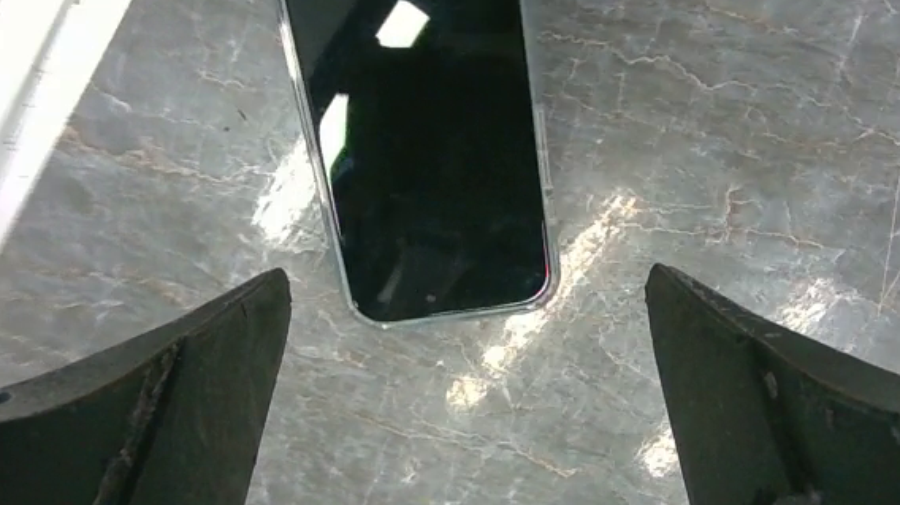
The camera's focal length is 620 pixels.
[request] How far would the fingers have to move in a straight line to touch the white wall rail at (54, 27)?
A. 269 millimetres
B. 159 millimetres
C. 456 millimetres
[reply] B.
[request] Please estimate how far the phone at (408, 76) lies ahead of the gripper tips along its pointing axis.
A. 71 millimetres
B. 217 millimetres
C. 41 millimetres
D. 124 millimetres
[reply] A.
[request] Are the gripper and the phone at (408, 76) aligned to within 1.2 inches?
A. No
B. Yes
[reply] B.
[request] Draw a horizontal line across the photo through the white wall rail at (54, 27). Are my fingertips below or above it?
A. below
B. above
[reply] A.
